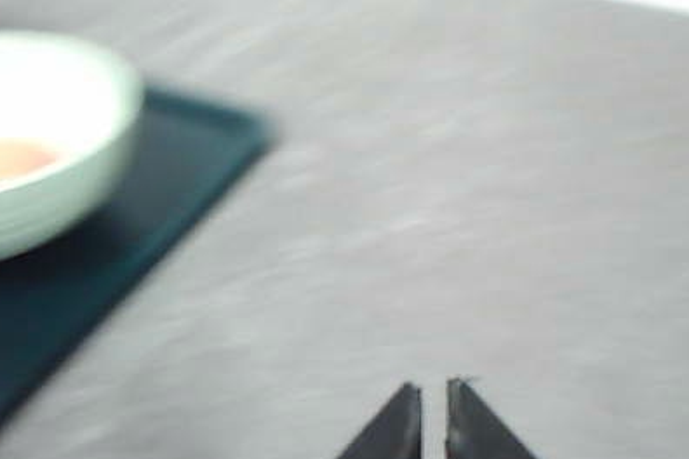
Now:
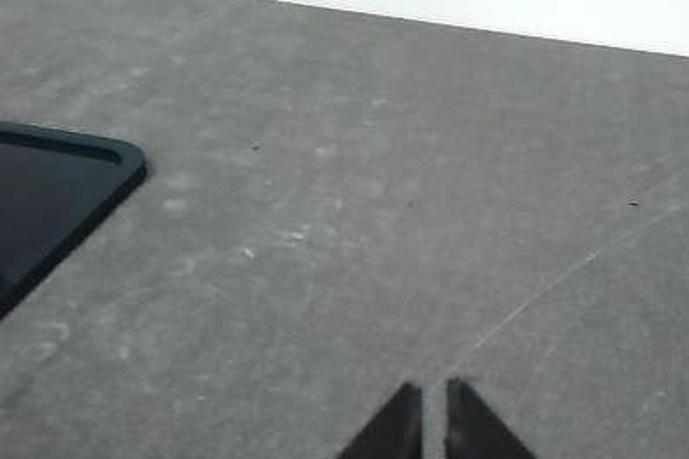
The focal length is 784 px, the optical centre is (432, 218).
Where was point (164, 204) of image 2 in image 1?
[286, 179]
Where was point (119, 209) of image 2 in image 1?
[242, 182]
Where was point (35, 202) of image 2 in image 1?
[165, 171]
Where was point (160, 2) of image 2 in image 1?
out of view
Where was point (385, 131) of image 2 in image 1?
[501, 110]
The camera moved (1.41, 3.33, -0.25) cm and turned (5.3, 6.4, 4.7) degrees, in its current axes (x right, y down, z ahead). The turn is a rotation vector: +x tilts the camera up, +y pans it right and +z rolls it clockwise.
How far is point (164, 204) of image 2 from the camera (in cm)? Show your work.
Same point in image 1: (286, 179)
Lens distortion: small
Corrected for the turn = (286, 179) rotated by (-5.3, -6.4, -4.7) degrees = (193, 268)
Shift in y = 268 - 204 = 64 px
Pixels from centre = 268 - 218 = 50 px
Depth = (focal length * move down - pixels from centre * move ahead) / shift = (784 * 3.33 - 50 * (-0.25)) / 64 = (2610.72 - (-12.5)) / 64 = 2623.22 / 64 = 41.0 cm
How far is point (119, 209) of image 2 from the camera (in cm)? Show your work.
Same point in image 1: (242, 182)
Lens distortion: small
Corrected for the turn = (242, 182) rotated by (-5.3, -6.4, -4.7) degrees = (147, 275)
Shift in y = 275 - 209 = 66 px
Pixels from centre = 275 - 218 = 57 px
Depth = (focal length * move down - pixels from centre * move ahead) / shift = (784 * 3.33 - 57 * (-0.25)) / 66 = (2610.72 - (-14.25)) / 66 = 2624.97 / 66 = 39.8 cm
